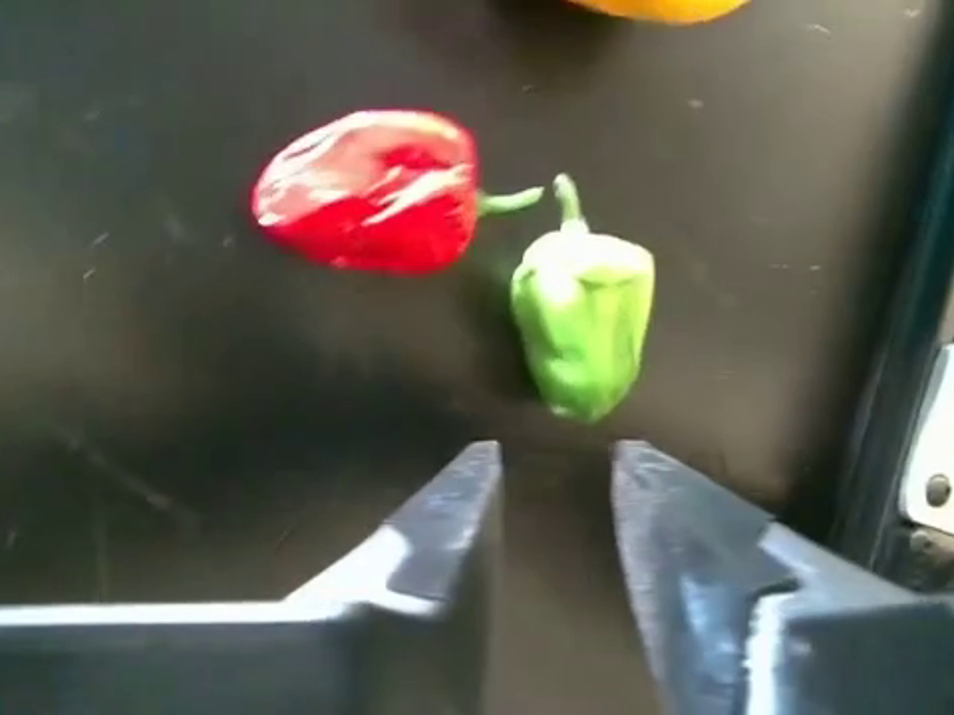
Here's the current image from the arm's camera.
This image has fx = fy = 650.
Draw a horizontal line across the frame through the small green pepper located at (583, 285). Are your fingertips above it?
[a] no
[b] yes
a
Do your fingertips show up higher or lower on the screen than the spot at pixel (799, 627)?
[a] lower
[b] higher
b
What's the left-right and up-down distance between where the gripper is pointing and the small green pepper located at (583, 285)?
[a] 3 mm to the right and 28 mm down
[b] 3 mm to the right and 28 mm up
b
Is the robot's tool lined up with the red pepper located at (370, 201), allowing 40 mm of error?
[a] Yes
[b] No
b
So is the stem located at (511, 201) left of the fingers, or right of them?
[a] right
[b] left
b
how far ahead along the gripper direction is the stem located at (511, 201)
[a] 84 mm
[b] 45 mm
b
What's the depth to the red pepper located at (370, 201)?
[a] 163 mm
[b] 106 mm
b
